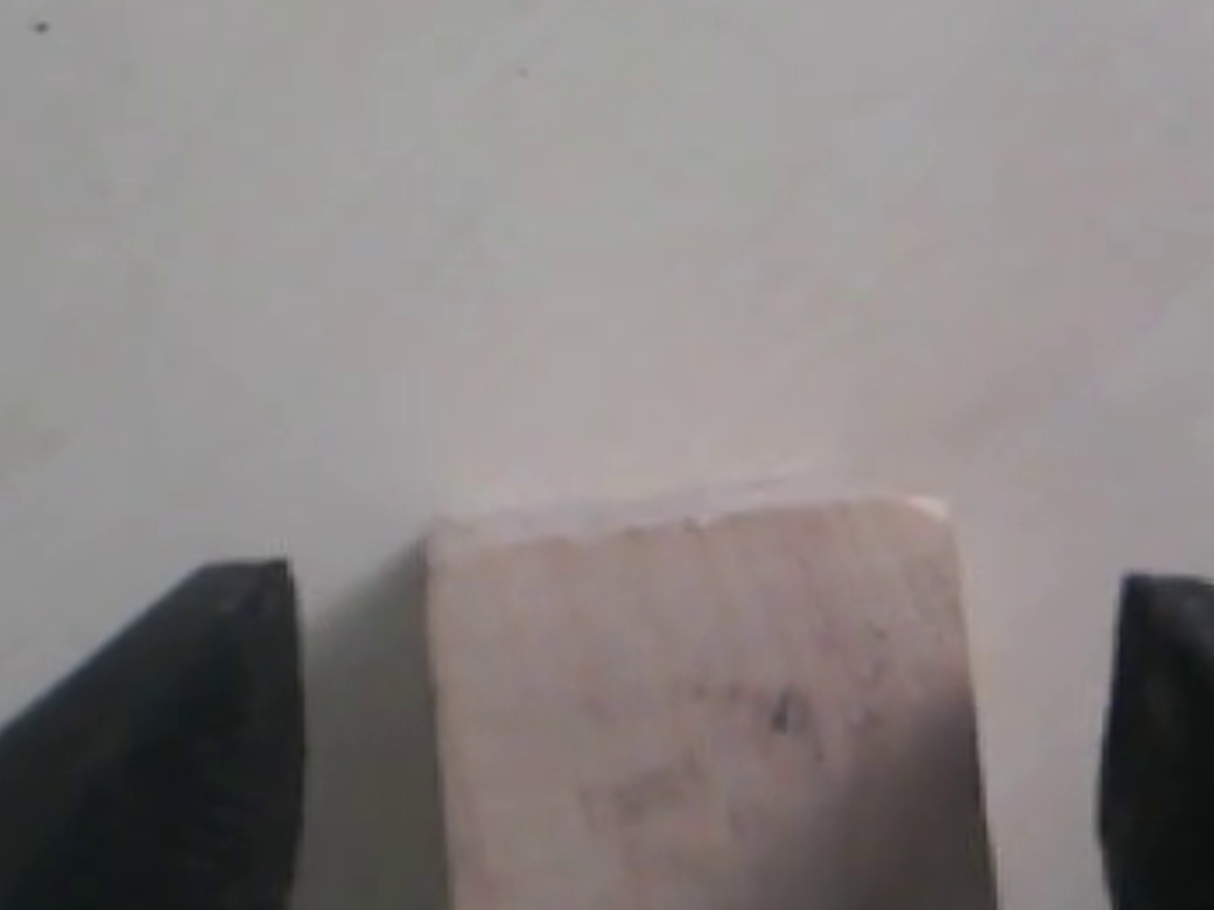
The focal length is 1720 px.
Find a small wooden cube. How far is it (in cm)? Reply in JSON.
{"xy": [708, 719], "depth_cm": 12.2}
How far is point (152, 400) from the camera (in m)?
0.158
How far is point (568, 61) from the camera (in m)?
0.166
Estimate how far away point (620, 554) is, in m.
0.122
